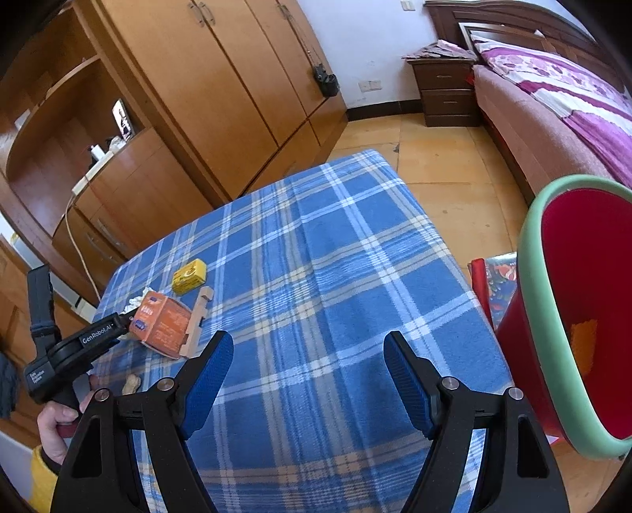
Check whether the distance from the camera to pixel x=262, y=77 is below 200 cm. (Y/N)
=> Y.
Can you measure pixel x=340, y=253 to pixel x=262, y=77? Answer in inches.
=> 43.2 in or so.
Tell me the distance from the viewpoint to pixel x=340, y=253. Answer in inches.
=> Looks like 8.0 in.
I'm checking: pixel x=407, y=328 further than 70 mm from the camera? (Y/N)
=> Y.
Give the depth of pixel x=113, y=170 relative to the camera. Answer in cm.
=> 48.3 cm or so.
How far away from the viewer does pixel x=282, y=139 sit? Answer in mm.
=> Close to 1019 mm.
